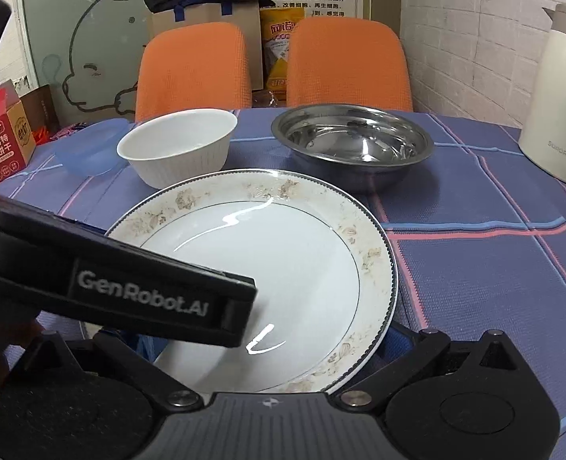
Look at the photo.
Question: Locate the blue plastic bowl and estimate the distance from the camera (cm).
Answer: column 89, row 151, 26cm

Question: Along the viewing direction, how far away is the steel bowl? Tell me briefly.
Answer: About 28cm from the camera.

